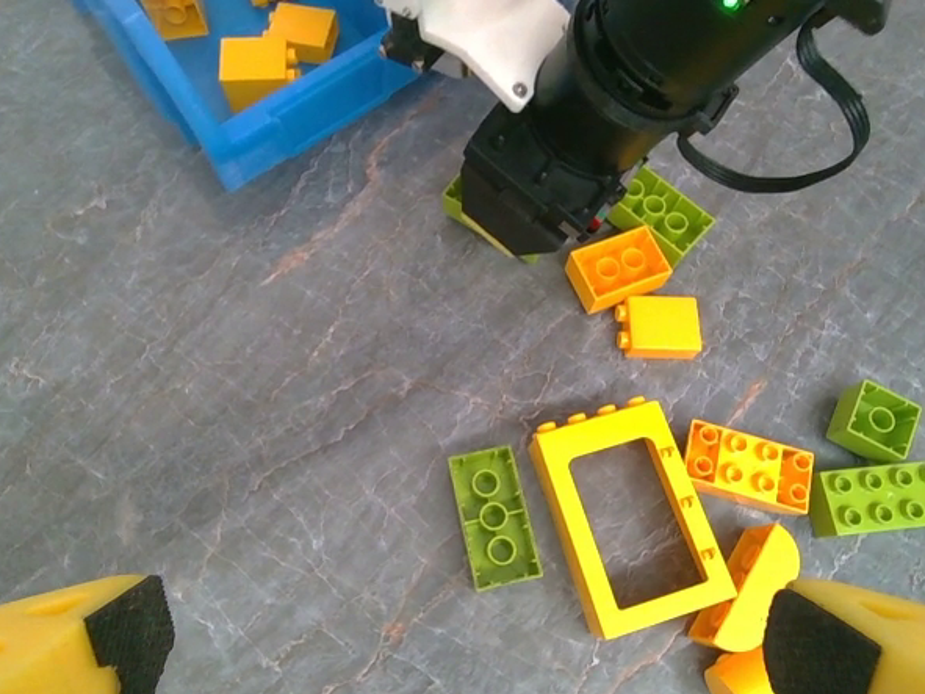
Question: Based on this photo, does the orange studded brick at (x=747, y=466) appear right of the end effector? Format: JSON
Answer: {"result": true}

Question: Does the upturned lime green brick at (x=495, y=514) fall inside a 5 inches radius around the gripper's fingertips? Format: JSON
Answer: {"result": false}

